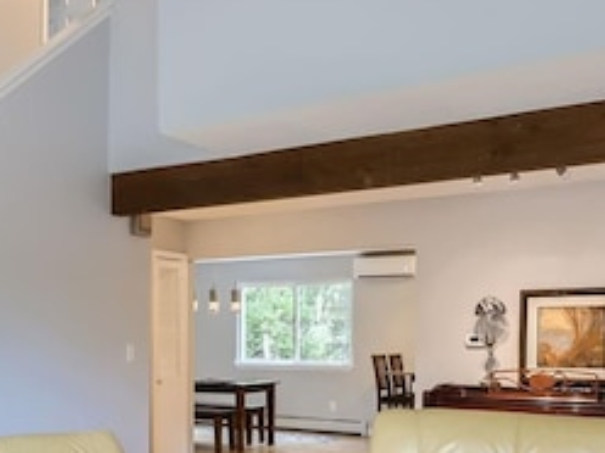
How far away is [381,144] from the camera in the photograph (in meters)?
4.70

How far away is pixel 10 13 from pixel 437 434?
4.68 meters

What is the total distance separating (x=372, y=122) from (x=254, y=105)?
65 cm

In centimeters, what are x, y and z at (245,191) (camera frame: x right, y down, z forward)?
(-36, -21, 510)

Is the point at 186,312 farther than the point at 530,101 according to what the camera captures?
Yes

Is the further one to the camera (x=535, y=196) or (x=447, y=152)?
(x=535, y=196)

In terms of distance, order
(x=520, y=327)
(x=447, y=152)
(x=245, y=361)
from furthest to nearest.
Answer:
(x=245, y=361), (x=520, y=327), (x=447, y=152)

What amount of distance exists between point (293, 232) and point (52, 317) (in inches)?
122

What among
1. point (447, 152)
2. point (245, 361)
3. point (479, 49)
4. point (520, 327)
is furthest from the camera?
point (245, 361)

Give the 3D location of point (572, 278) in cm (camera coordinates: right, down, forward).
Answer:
(198, 42, 652)

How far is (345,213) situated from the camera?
7524 millimetres

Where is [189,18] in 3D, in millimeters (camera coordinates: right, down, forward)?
(-620, -1093, 4503)

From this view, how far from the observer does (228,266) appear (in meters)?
11.5

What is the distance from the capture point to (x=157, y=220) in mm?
7301

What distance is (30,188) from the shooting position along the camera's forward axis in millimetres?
4947

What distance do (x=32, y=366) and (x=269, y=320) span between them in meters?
6.77

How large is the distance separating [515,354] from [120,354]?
306 cm

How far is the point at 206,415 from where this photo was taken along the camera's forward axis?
8.48 m

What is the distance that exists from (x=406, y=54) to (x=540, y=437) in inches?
74.0

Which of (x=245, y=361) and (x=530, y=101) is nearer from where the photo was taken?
(x=530, y=101)

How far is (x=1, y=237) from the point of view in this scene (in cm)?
471

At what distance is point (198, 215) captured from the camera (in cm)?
744

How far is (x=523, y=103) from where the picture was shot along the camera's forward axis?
423cm
